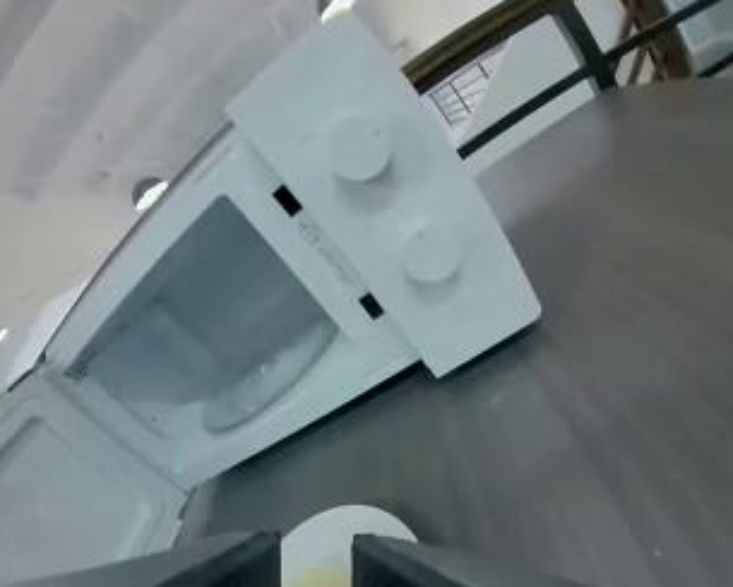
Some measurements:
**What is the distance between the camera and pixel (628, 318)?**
Its depth is about 0.235 metres.

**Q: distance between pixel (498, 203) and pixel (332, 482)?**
Straight line: 0.475 metres.

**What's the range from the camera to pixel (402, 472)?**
The depth is 0.248 metres.

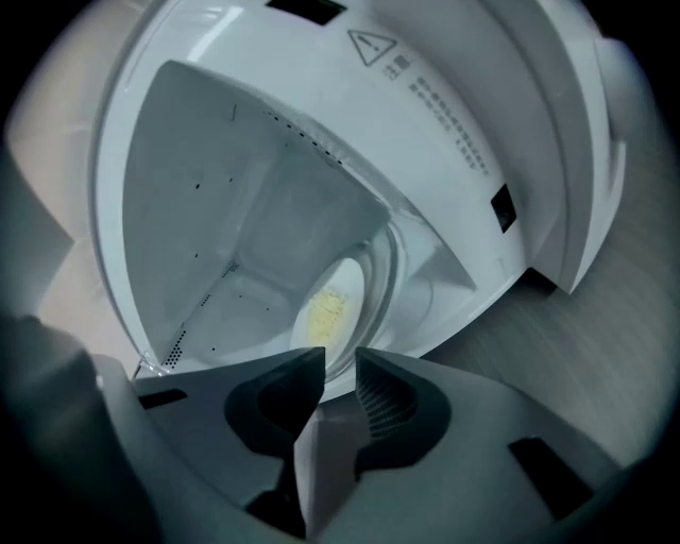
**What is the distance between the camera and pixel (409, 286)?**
Its depth is about 0.125 metres.

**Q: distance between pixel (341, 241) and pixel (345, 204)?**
Straight line: 0.074 metres.

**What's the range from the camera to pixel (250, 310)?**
The depth is 0.307 metres.

